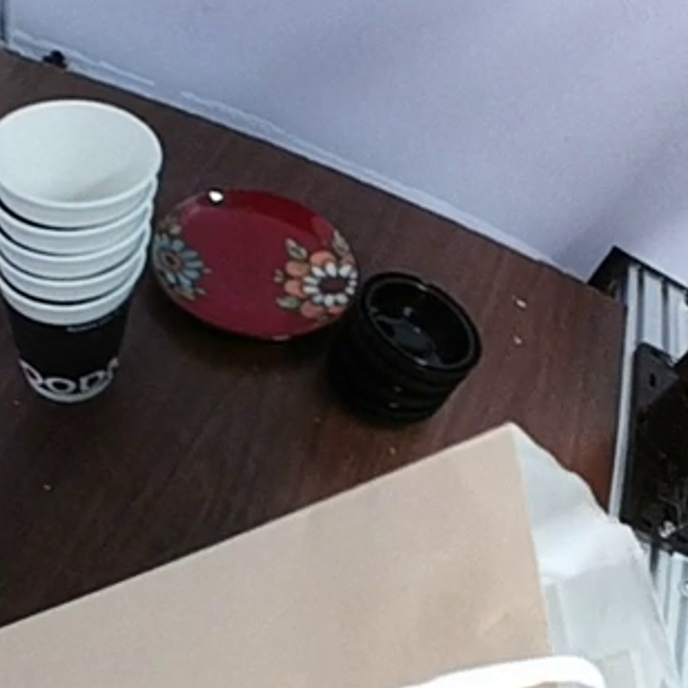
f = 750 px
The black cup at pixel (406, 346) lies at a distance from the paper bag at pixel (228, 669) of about 13.0 in.
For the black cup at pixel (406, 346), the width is 3.2 in.
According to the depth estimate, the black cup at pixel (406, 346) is 18.9 in from the camera.
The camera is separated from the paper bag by 7.2 in.
